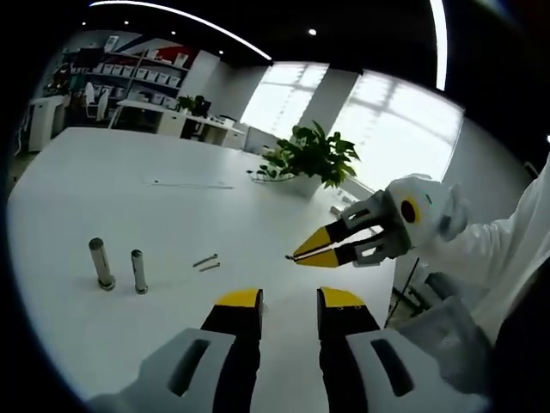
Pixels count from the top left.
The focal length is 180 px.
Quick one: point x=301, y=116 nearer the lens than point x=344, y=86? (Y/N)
N.
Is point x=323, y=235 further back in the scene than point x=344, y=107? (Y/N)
N.
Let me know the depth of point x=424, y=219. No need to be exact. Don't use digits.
Thirteen centimetres.
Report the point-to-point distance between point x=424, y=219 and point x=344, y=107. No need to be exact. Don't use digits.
Two hundred eighty-nine centimetres.
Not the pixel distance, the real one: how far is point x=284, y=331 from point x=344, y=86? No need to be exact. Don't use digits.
Three hundred nineteen centimetres.
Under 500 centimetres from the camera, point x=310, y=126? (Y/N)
Y.
